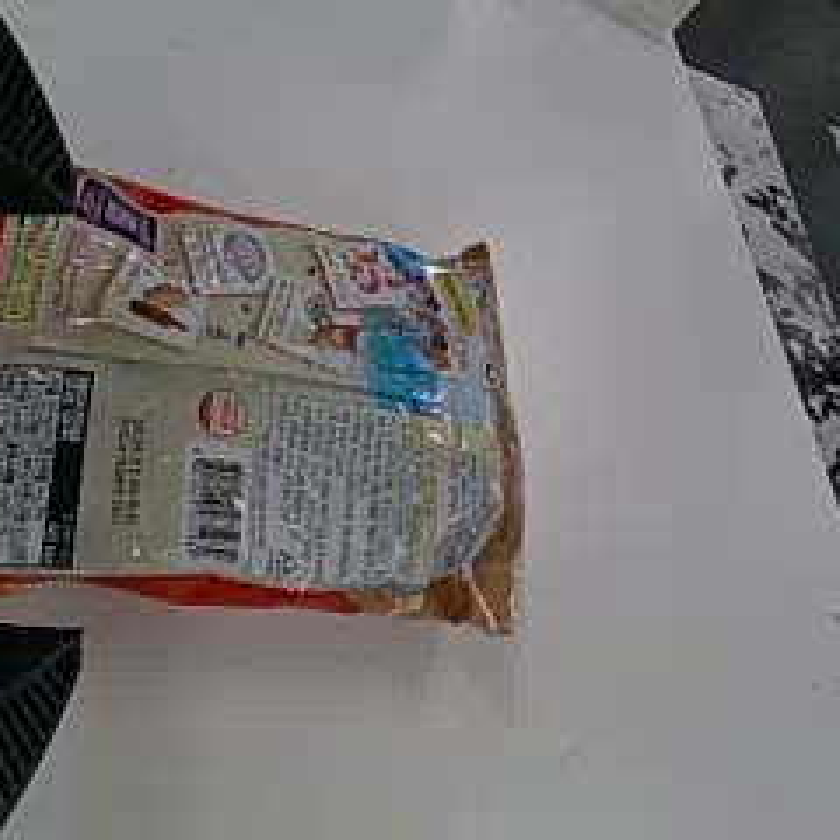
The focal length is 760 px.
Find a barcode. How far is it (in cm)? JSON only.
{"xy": [218, 477], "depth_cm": 23.2}
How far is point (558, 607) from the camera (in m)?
0.321
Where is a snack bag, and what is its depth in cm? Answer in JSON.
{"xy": [208, 425], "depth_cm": 23.5}
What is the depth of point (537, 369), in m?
0.375
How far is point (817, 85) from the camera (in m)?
2.521
